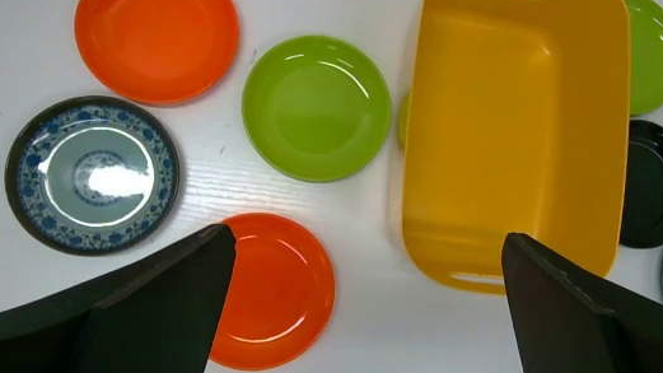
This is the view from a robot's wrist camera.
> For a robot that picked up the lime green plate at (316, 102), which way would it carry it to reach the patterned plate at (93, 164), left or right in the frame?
left
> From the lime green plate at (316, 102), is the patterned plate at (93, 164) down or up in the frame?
down
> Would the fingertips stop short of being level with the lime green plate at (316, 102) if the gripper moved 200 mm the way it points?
yes
